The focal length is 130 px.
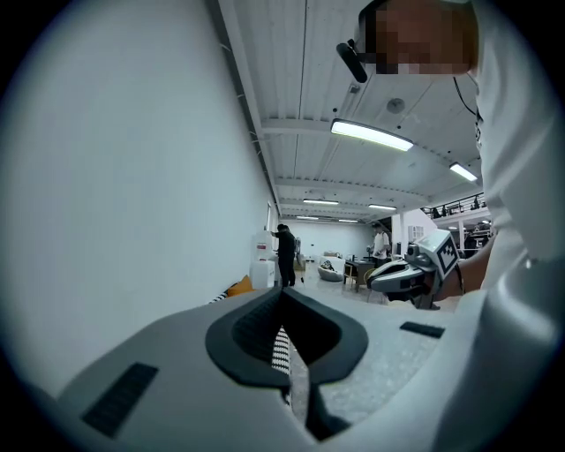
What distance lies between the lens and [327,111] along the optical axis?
4.745ft

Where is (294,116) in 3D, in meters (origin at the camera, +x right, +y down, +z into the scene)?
(0.163, -1.561, 1.606)

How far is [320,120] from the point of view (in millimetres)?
1614

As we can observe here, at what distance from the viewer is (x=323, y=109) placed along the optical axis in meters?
1.42

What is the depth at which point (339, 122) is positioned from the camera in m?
1.25

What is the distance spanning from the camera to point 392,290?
19.3 centimetres

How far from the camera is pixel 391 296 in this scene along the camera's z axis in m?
0.21

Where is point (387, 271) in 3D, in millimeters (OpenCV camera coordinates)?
(221, 98, 230)

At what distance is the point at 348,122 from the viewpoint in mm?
1246

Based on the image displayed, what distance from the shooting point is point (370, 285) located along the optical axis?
8.52 inches
